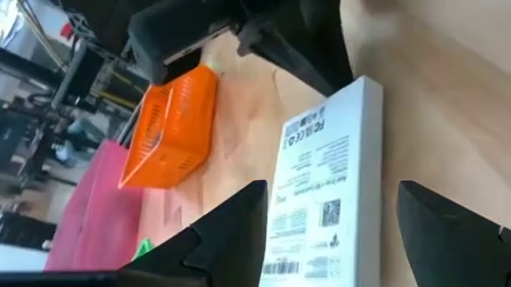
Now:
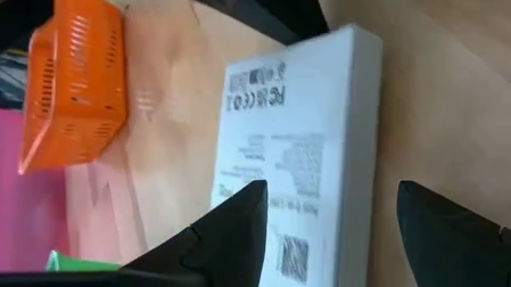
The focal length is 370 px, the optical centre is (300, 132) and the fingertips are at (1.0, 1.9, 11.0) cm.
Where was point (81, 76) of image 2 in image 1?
[182, 120]
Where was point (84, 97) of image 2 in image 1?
[181, 136]
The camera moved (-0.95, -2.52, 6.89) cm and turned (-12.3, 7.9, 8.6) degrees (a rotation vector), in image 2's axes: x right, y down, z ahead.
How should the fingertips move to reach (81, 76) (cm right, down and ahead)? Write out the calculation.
In image 1: (182, 120)
Lens distortion: small, but the parallax is too slight for a reliable depth
Depth ≈ 29.0 cm
Right of the camera ≈ -17.4 cm
Down from the camera ≈ -4.4 cm
Offset = (right, down, depth) - fingertips = (-17.4, -4.4, 29.0) - (1.0, 1.9, 11.0) = (-18.4, -6.3, 18.0) cm
Between the fingers? no
